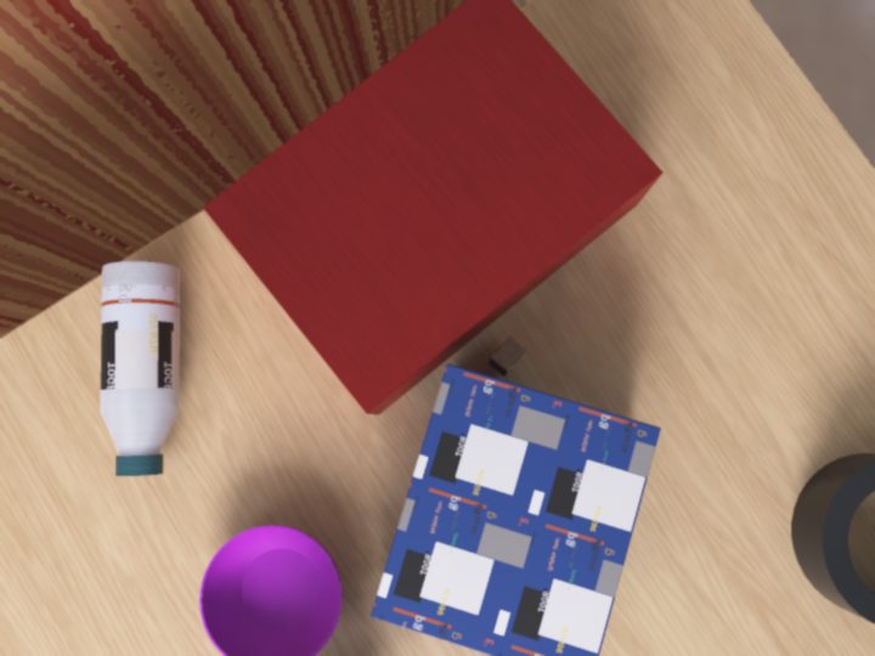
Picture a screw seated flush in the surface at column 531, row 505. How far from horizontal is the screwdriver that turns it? around 90 degrees
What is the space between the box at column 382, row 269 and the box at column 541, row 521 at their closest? around 0.8 centimeters
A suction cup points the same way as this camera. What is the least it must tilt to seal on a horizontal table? around 7 degrees
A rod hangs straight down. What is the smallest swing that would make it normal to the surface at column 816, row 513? around 90 degrees
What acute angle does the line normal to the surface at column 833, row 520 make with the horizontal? around 90 degrees
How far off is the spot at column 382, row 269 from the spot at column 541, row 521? around 17.7 centimeters
